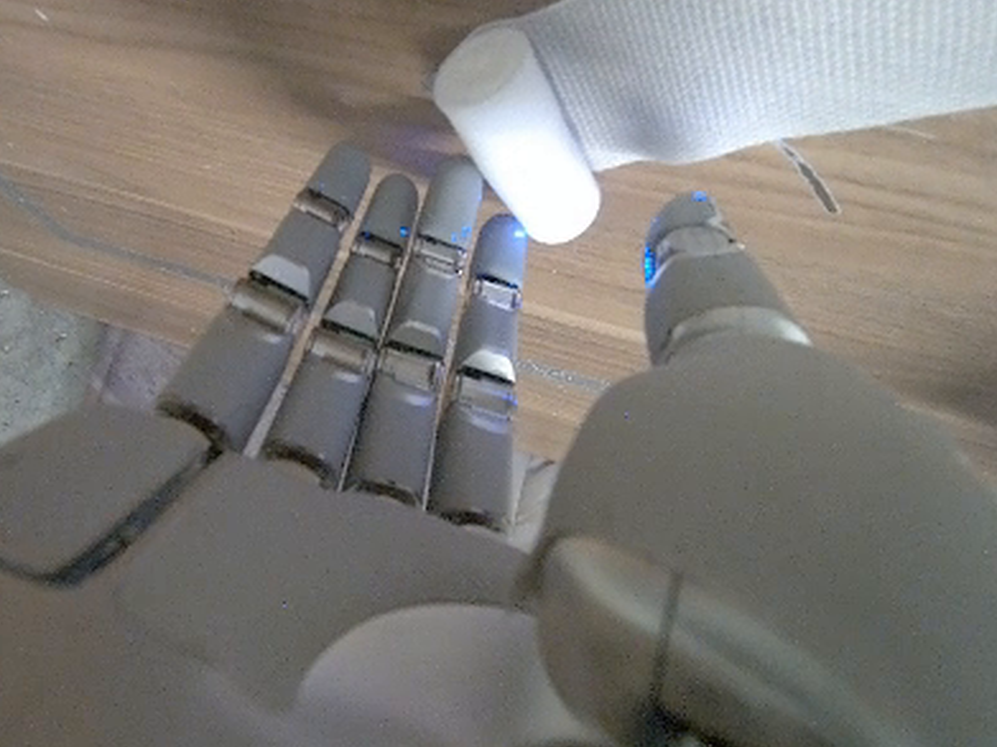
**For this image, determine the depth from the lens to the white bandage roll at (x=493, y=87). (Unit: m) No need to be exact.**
0.12

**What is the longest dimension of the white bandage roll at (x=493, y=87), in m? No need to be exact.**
0.05

